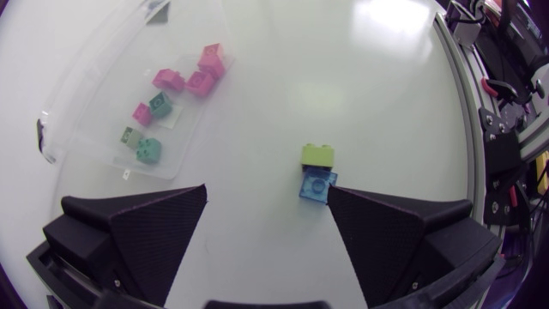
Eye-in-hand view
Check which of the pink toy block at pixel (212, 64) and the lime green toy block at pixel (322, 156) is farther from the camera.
The pink toy block
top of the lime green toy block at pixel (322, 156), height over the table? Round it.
Approximately 0.03 m
